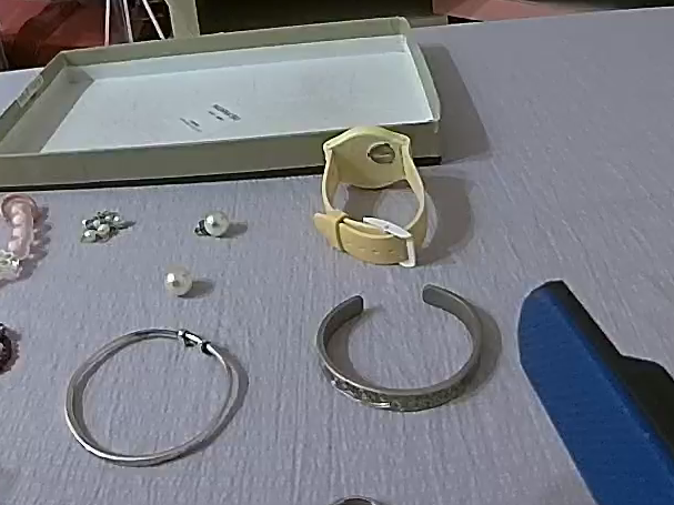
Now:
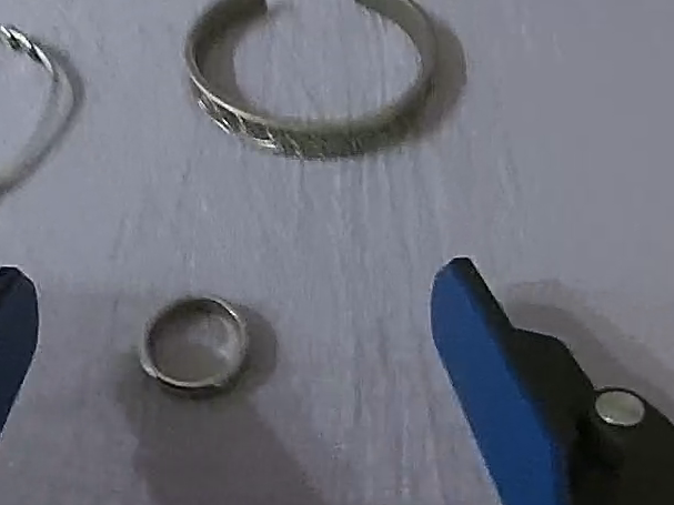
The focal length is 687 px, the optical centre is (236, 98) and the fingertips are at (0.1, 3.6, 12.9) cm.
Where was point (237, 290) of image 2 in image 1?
[373, 493]
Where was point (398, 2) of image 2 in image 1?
[454, 302]
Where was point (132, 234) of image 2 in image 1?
[300, 465]
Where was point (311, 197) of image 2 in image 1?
[411, 435]
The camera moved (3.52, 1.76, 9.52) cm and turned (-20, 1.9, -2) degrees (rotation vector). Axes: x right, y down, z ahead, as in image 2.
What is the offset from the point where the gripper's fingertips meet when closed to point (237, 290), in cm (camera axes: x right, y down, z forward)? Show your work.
In image 1: (373, 493)
Lens distortion: too large to triangulate
Depth by eye ≈ 13.8 cm
Right of the camera = (x − centre x) × depth / focal length = (237 − 236) × 13.8 / 687 = 0.0 cm
Down from the camera = (y − centre y) × depth / focal length = (290 − 98) × 13.8 / 687 = 3.9 cm
From the fingertips = (right, down, depth) − fingertips = (0.0, 3.9, 13.8) − (0.1, 3.6, 12.9) = (-0.1, 0.3, 0.9) cm
If I closed now, would that point be between the fingertips? maybe
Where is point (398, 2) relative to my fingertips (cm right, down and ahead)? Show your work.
In image 1: (454, 302)
Lens distortion: too large to triangulate
Depth by eye ≈ 19.1 cm
Right of the camera = (x − centre x) × depth / focal length = (398 − 236) × 19.1 / 687 = 4.5 cm
Down from the camera = (y − centre y) × depth / focal length = (2 − 98) × 19.1 / 687 = -2.7 cm
From the fingertips = (right, down, depth) − fingertips = (4.5, -2.7, 19.1) − (0.1, 3.6, 12.9) = (4.4, -6.3, 6.2) cm
If I closed now, would that point be between the fingertips? no
